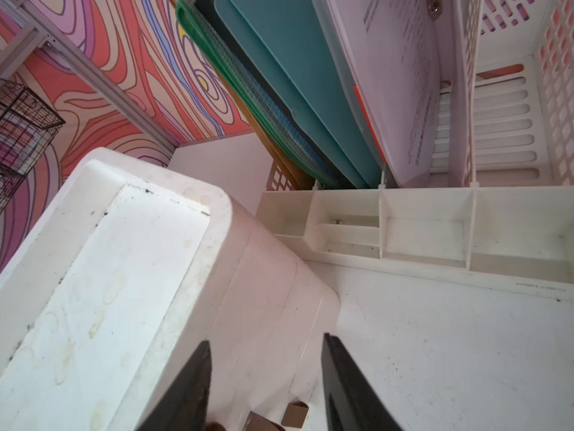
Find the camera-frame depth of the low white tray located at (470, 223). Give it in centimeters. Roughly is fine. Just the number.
25
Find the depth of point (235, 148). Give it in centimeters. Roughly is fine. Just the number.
60
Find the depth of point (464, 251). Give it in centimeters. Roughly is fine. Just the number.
27
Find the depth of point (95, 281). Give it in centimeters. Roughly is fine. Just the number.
19
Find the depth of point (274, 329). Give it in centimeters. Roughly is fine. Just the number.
20
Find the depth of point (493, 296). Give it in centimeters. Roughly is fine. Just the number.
28
